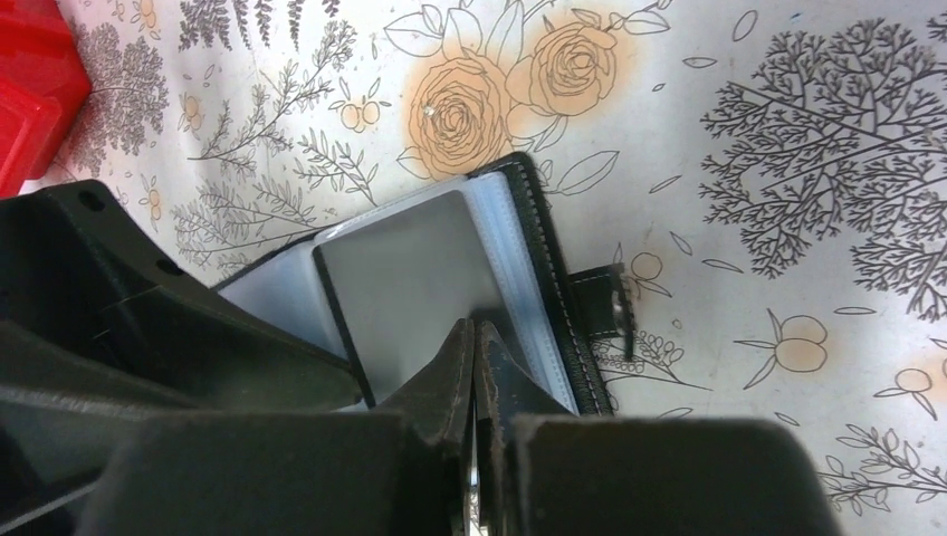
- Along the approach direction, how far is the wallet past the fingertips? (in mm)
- About 22 mm along the axis.
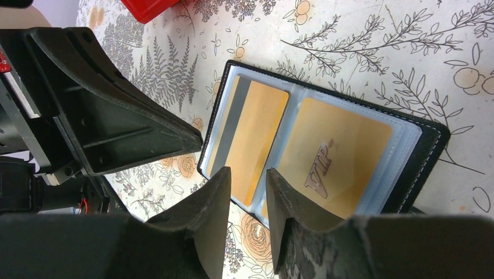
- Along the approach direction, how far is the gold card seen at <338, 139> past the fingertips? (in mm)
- About 11 mm along the axis.
